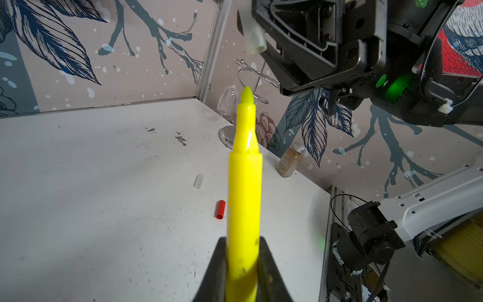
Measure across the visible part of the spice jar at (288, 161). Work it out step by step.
Real span ≈ 12.2 cm
Edges: (280, 174), (301, 143)
Span in the image = √((301 − 280)² + (174 − 143)²) = 37 px
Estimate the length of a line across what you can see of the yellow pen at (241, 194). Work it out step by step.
Real span ≈ 1.3 cm
Edges: (228, 194), (260, 195)
Span in the image = √((260 − 228)² + (195 − 194)²) = 32 px
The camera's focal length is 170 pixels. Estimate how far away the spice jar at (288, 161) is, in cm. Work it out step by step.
Distance from the camera = focal length × real span ÷ span in the image = 170 × 12.2 ÷ 37 = 56.1 cm
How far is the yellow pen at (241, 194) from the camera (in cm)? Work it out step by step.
Distance from the camera = focal length × real span ÷ span in the image = 170 × 1.3 ÷ 32 = 6.9 cm
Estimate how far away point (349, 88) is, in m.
0.184
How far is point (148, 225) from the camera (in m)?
0.308
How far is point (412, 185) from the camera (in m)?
0.558
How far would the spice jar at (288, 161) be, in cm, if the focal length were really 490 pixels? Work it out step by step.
Distance from the camera = focal length × real span ÷ span in the image = 490 × 12.2 ÷ 37 = 161.6 cm
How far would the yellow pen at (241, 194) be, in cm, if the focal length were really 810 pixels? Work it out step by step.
Distance from the camera = focal length × real span ÷ span in the image = 810 × 1.3 ÷ 32 = 32.9 cm
